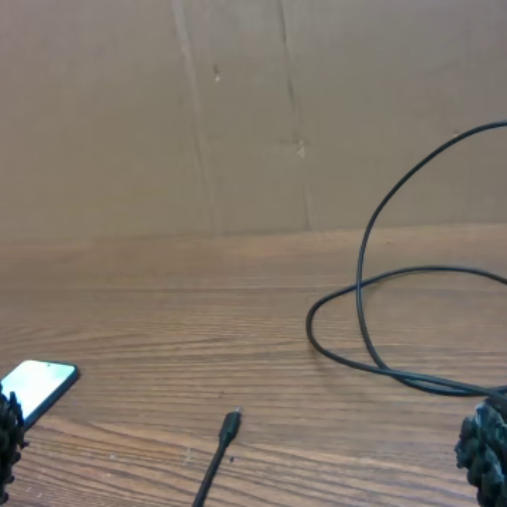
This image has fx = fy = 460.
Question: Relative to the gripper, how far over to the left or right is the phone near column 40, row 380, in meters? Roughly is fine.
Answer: Something like 0.20m to the left.

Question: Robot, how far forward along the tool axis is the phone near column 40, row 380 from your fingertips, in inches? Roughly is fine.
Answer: Around 11in forward.

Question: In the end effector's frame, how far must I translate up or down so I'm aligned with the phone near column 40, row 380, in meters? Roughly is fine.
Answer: Move the gripper 0.22m down.

